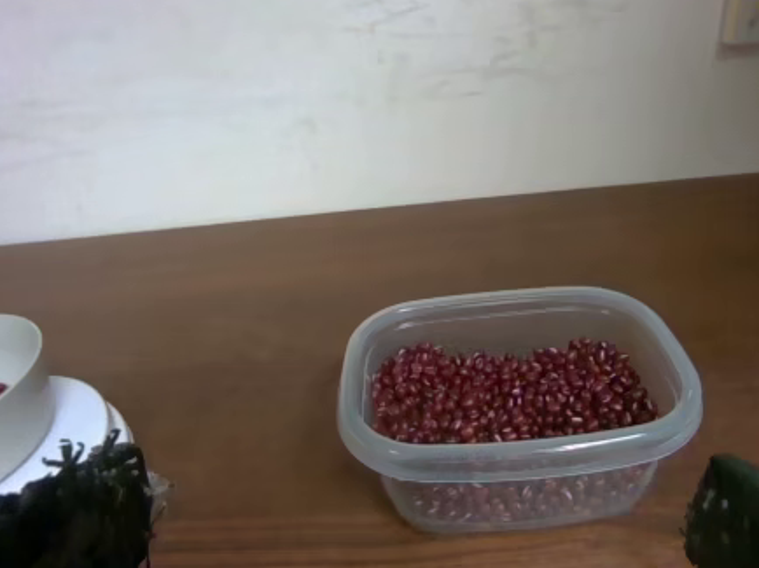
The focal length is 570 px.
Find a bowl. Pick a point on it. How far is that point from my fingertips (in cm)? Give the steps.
Where the fingertips would meet: pixel (427, 478), depth ≈ 9.5 cm
Bowl: pixel (466, 488), depth ≈ 24.7 cm
Ahead = object depth − fingertip depth = 24.7 − 9.5 = 15.2 cm
Right of the fingertips ≈ 1.6 cm
Down from the fingertips ≈ 6.0 cm
Distance = √(ahead² + right² + down²) = √(15.2² + 1.6² + 6.0²) = 16.4 cm
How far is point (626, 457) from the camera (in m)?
0.224
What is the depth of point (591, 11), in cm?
54.6
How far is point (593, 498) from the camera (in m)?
0.257
